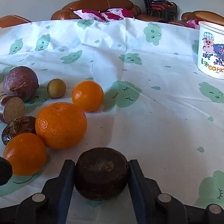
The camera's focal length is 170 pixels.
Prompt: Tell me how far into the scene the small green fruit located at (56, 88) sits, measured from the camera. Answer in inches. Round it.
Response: The depth is 8 inches.

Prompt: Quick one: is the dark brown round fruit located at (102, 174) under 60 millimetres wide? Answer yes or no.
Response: Yes

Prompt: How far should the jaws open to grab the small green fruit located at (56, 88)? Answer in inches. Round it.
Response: I'd say 1 inch.

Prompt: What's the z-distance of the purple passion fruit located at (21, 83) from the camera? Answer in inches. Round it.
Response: Depth: 8 inches.

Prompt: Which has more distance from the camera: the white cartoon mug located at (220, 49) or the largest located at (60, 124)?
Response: The white cartoon mug is more distant.

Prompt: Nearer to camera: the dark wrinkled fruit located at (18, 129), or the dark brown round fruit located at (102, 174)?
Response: The dark brown round fruit.

